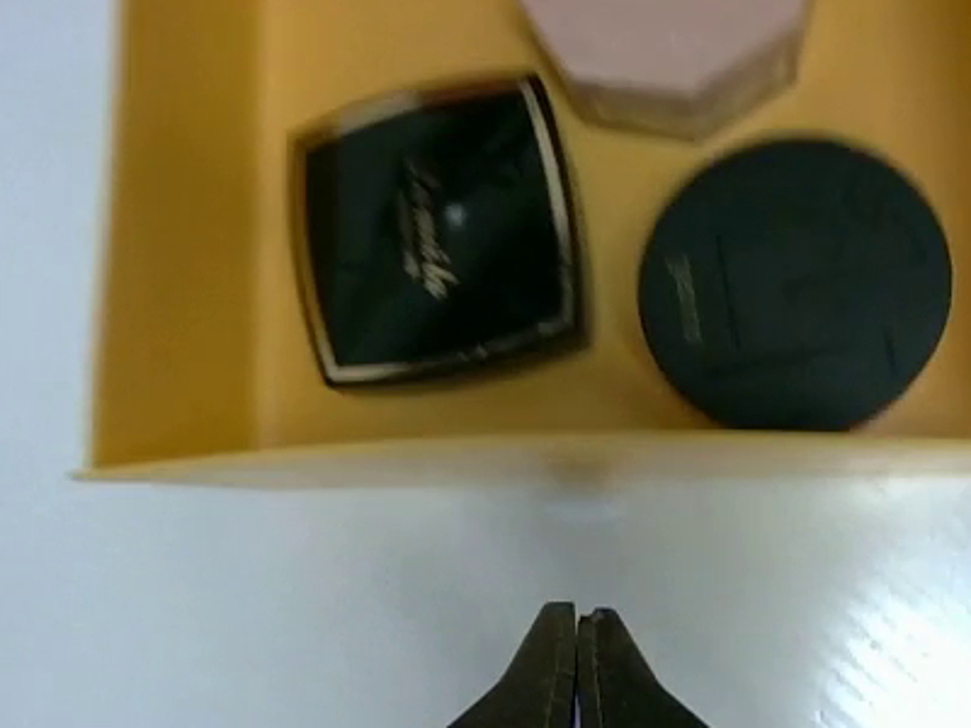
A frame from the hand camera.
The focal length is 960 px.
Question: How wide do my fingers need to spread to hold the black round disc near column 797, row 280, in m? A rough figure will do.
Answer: About 0.06 metres.

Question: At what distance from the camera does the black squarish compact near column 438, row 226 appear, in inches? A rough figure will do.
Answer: About 8 inches.

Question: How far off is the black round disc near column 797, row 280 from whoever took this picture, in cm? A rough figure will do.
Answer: About 18 centimetres.

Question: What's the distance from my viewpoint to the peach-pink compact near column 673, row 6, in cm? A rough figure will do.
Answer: About 20 centimetres.

